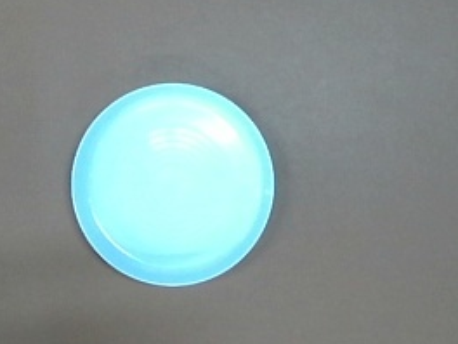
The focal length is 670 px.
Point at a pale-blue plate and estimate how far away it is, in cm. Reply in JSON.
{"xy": [172, 183], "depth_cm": 62.1}
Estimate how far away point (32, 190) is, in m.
0.626
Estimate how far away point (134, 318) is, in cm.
62.7
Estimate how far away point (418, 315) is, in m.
0.624
